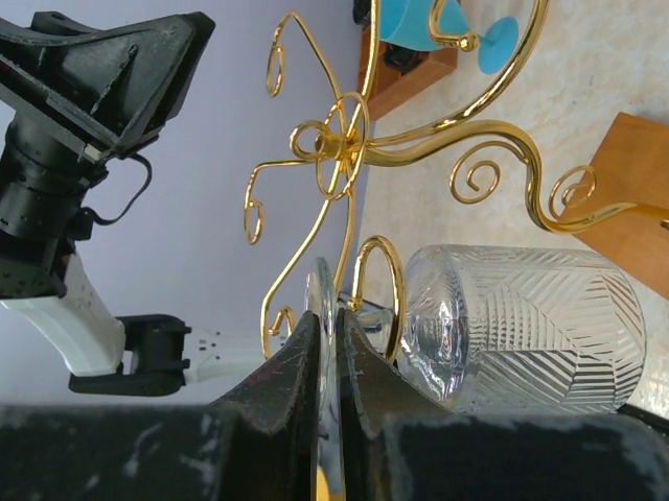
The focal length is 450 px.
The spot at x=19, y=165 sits 0.306 metres from the camera.
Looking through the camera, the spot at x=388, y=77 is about 0.801 metres away.
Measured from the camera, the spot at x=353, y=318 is 0.130 metres away.
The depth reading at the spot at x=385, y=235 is 0.838 metres.
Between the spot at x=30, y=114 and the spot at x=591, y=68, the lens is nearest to the spot at x=30, y=114.
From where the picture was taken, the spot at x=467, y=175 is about 0.628 metres away.
